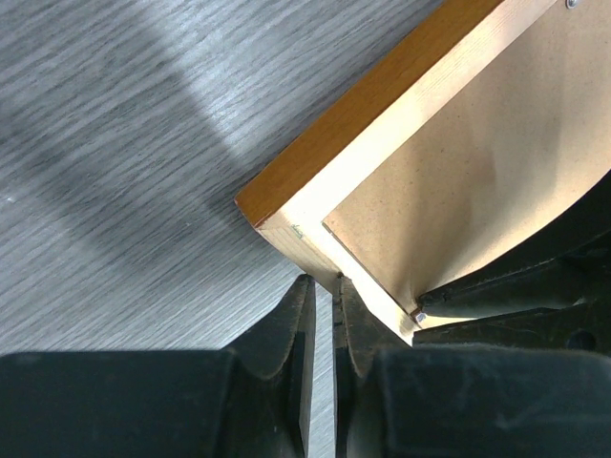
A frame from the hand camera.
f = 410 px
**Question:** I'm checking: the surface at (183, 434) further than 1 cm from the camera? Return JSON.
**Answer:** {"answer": true}

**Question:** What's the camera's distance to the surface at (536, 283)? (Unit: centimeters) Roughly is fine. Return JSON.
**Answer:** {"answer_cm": 15}

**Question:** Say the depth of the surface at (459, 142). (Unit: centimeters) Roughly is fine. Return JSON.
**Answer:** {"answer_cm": 15}

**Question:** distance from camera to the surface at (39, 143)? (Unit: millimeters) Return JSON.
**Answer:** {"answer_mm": 99}

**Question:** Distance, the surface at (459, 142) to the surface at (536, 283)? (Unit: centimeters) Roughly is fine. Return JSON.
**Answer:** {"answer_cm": 6}

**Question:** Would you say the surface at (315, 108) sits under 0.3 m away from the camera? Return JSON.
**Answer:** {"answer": true}

